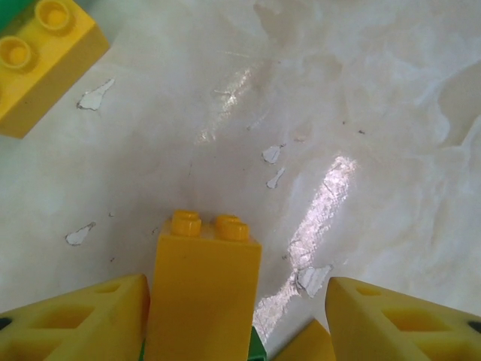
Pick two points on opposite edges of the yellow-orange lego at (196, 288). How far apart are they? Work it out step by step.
Actual size ≈ 3.1 cm
Edges: (153, 283), (255, 296)
Size in the image = √((255 - 153)² + (296 - 283)²) = 103 px
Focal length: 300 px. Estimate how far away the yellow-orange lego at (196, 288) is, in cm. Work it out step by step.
Depth = focal length · actual size / size in the image = 300 · 3.1 / 103 = 9.0 cm
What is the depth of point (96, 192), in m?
0.11
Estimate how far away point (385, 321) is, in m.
0.06
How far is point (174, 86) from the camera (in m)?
0.12
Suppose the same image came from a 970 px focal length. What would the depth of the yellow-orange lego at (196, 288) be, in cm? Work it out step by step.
Depth = focal length · actual size / size in the image = 970 · 3.1 / 103 = 29.2 cm
